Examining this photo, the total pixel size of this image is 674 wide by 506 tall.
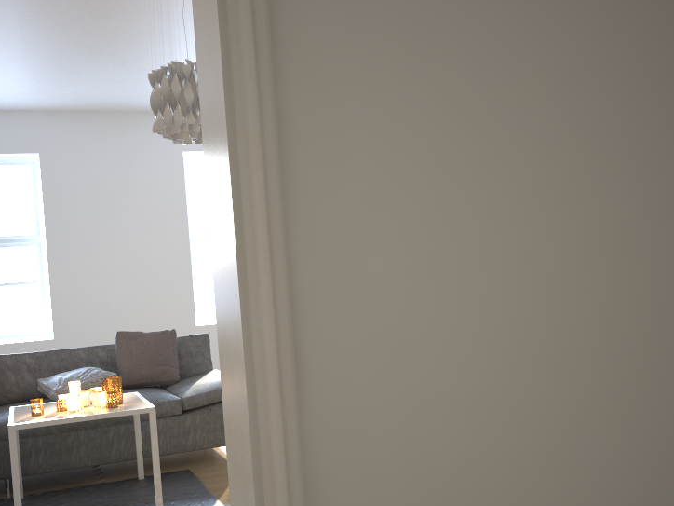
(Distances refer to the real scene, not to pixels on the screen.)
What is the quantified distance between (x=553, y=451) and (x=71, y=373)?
4.56 meters

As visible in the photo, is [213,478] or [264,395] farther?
[213,478]

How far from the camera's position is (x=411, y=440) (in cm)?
109

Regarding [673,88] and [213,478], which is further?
[213,478]

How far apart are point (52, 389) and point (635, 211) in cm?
450

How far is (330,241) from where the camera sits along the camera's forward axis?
1.06 meters

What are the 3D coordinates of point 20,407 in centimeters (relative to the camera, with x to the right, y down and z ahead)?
(-171, 84, 450)

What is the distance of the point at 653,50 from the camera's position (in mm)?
1267

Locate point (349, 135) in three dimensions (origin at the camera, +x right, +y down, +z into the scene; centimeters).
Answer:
(2, -15, 108)

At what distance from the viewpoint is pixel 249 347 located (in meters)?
1.02

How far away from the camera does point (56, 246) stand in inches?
304

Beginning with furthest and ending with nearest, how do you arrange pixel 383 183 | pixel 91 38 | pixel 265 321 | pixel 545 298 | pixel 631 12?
pixel 91 38 > pixel 631 12 > pixel 545 298 > pixel 383 183 > pixel 265 321

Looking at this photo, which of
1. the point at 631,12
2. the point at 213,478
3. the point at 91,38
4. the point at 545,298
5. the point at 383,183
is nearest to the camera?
the point at 383,183

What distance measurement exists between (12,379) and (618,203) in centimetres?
493

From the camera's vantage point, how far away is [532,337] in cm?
117

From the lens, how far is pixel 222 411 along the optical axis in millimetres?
5048

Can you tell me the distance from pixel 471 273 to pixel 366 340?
181 mm

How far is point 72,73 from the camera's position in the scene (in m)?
6.49

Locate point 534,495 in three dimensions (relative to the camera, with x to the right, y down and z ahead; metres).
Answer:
(0.28, 0.34, 1.16)

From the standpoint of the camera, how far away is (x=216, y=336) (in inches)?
323

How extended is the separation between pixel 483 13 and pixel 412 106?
7.0 inches

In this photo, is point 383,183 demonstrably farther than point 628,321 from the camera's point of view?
No

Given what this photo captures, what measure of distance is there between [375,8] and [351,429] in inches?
21.8
